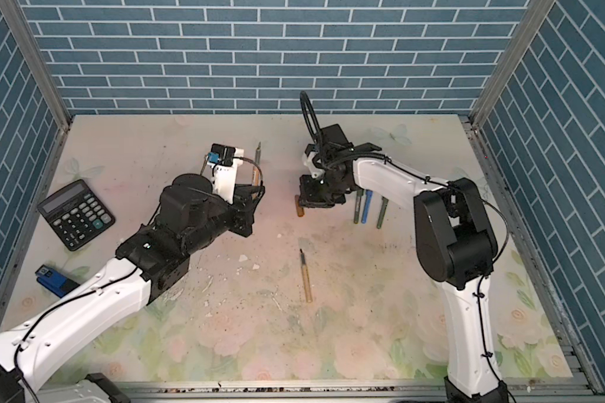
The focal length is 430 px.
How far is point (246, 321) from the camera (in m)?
0.876
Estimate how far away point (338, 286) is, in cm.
92.6
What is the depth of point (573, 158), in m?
0.903
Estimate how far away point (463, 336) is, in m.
0.625
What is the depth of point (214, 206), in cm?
67.8
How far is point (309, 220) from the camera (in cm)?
103.1
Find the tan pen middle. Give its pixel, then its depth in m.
(303, 264), 0.949 m
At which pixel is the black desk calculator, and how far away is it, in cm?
(74, 212), 100.7 cm
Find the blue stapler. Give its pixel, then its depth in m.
(47, 277), 0.892 m
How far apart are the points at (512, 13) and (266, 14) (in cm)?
57.8
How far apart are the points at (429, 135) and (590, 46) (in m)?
0.433
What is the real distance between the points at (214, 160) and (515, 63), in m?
0.880
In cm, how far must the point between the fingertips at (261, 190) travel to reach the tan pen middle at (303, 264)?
26.4
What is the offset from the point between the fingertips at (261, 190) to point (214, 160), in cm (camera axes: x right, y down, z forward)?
-7.3, -5.5, -11.3
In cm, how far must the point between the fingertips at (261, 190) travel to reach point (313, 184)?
19.6
